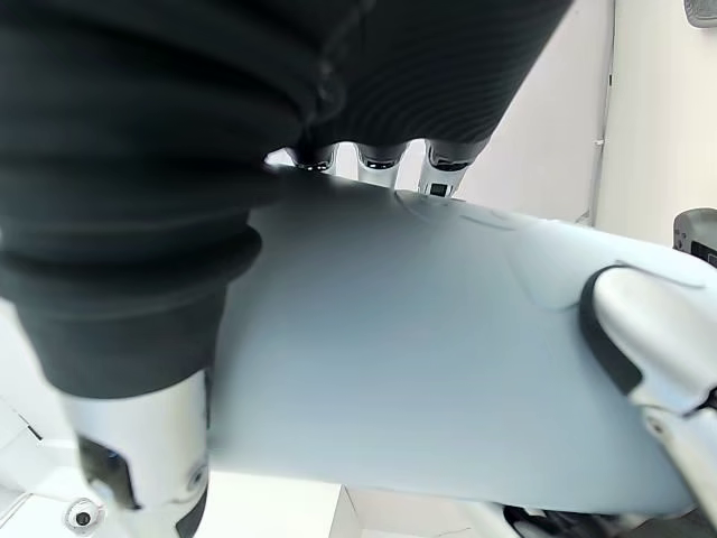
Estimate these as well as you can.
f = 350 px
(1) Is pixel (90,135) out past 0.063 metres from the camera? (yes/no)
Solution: No.
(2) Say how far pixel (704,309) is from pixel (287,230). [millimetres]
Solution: 99 millimetres.
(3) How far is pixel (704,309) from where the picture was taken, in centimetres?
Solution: 7.9 centimetres.
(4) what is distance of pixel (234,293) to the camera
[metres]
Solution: 0.084 metres.
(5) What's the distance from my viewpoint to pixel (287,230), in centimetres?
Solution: 8.7 centimetres.
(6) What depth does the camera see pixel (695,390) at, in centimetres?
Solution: 7.1 centimetres.
